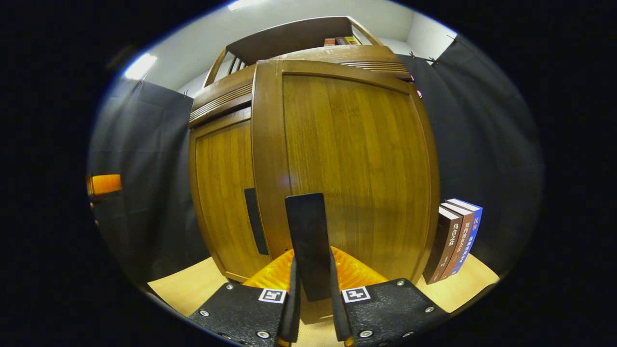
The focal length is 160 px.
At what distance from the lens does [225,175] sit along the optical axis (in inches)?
11.91

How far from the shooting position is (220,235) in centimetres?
32.4

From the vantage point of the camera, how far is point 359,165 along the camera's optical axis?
0.574 feet

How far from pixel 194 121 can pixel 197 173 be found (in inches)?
6.45

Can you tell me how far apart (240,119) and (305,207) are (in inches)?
10.88

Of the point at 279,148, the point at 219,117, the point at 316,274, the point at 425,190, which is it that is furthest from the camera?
the point at 219,117

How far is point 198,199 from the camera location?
0.326 meters

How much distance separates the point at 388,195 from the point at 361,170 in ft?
0.188

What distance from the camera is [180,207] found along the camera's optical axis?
797 millimetres

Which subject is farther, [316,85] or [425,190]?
[425,190]

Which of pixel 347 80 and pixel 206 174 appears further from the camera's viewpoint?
pixel 206 174

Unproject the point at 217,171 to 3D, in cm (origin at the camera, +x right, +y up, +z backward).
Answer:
(-21.5, 1.3, -30.8)

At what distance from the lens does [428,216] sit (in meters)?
0.209

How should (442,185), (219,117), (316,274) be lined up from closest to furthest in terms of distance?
(316,274) → (219,117) → (442,185)

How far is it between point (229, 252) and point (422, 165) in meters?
0.486

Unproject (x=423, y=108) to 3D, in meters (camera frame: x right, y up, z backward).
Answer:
(0.205, 0.142, -0.197)

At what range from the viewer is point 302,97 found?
0.156 metres

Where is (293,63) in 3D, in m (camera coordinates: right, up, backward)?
(-0.022, 0.166, -0.146)

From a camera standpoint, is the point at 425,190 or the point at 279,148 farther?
the point at 425,190

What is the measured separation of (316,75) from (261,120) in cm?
9.9

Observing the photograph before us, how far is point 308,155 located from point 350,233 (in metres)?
0.118

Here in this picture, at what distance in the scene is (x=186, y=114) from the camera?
82.9 centimetres

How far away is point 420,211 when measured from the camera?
0.665 feet
